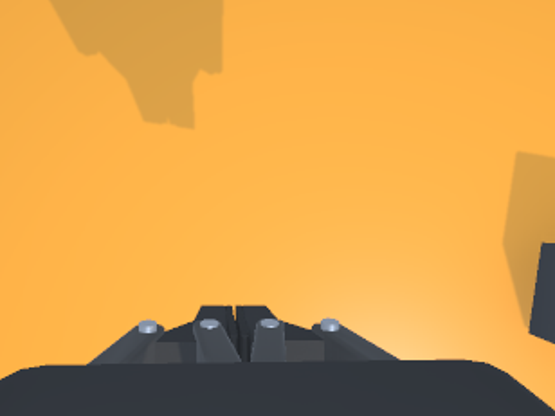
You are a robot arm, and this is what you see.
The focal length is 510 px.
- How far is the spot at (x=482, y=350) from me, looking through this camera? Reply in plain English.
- The spot at (x=482, y=350) sits about 0.210 meters away.
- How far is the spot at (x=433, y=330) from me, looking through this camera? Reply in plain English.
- The spot at (x=433, y=330) sits about 0.210 meters away.
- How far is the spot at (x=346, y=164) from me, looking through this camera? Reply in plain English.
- The spot at (x=346, y=164) sits about 0.209 meters away.
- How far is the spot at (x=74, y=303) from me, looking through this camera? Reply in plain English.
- The spot at (x=74, y=303) sits about 0.203 meters away.
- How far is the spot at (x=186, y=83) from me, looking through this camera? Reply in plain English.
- The spot at (x=186, y=83) sits about 0.207 meters away.
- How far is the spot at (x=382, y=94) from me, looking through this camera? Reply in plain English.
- The spot at (x=382, y=94) sits about 0.211 meters away.
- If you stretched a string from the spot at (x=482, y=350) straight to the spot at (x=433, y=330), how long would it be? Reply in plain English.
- 0.020 meters or so.
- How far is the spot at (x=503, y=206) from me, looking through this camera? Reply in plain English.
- It's roughly 0.212 meters from the lens.
